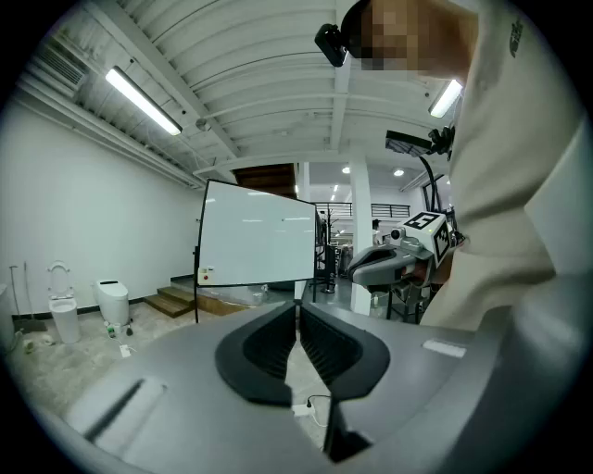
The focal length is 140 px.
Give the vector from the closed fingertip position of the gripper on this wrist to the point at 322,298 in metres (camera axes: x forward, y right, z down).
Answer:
(2.203, 0.475, 1.063)

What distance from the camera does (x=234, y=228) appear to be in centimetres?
115.1

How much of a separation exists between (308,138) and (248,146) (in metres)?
1.051

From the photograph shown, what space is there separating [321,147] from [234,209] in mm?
1915

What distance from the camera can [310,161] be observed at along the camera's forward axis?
2.179 m

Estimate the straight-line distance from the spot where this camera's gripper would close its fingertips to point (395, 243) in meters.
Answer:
0.207

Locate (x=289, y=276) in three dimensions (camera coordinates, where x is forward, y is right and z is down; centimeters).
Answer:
(141.0, -6.1, 42.5)

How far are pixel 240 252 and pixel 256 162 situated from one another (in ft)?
5.957

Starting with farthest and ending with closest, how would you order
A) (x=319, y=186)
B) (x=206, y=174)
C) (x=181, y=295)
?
1. (x=319, y=186)
2. (x=206, y=174)
3. (x=181, y=295)

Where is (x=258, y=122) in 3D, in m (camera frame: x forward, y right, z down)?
(1.654, -0.538, -1.628)

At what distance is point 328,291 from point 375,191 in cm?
621.8

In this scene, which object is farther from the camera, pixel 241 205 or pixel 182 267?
pixel 182 267

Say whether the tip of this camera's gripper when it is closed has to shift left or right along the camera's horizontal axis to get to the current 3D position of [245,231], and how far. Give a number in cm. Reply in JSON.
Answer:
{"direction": "left", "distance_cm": 45.5}

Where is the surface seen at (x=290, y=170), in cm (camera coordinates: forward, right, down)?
(256.6, -9.6, -125.8)

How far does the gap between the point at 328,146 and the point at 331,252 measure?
2.518 m

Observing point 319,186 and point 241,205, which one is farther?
point 319,186

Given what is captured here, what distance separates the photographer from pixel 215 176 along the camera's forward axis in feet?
9.137

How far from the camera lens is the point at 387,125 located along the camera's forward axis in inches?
57.91

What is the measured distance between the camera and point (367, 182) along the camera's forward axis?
182.7 centimetres

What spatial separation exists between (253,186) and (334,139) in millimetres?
1932

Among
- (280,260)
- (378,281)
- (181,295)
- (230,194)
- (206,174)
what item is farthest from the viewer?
(206,174)

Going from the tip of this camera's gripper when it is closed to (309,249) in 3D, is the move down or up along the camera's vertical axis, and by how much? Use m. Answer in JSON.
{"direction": "down", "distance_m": 0.107}

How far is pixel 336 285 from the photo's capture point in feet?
10.663

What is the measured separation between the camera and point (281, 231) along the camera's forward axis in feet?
4.574

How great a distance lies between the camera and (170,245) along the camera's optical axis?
8.059ft

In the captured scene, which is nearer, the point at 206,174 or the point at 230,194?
the point at 230,194

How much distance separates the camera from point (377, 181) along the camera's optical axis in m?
6.137
